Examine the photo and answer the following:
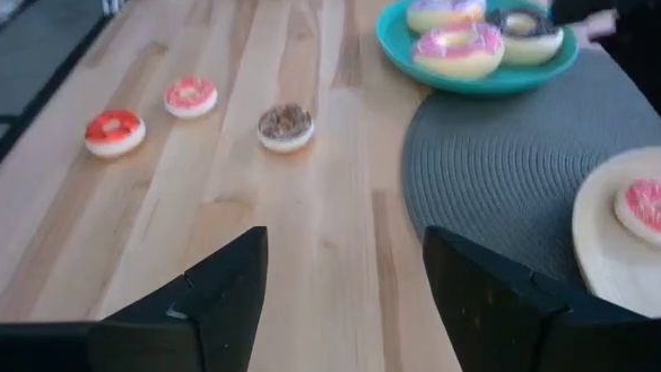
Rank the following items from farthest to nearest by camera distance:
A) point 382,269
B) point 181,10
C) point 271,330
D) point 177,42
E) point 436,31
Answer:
point 181,10 > point 177,42 > point 436,31 > point 382,269 > point 271,330

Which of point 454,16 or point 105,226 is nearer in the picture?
point 105,226

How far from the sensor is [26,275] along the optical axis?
0.242m

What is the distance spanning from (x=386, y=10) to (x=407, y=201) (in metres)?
0.251

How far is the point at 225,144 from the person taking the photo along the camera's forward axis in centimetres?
32.0

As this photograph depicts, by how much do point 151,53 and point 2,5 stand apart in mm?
2956

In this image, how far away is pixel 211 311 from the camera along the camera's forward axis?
0.205 feet

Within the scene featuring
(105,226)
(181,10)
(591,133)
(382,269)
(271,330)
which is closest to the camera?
(271,330)

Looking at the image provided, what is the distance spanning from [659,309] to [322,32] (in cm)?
39.2

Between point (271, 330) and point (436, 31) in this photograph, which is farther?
point (436, 31)

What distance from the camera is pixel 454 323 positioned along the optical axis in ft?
0.293

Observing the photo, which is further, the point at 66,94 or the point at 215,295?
the point at 66,94

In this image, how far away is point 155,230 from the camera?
26.5 centimetres

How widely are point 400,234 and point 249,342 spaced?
18.9 cm

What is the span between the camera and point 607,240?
0.248 metres

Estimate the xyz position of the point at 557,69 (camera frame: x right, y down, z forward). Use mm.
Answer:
(204, -105, 334)

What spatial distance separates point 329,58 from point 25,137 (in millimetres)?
305

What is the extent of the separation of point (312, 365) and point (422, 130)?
211mm

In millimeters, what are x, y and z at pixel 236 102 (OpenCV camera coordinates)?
(-92, -81, 356)

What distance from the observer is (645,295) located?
23.0 cm

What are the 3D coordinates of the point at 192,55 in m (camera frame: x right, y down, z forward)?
(-0.156, -0.147, 0.410)

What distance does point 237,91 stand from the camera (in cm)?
36.8

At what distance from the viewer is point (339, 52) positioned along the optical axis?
1.340ft
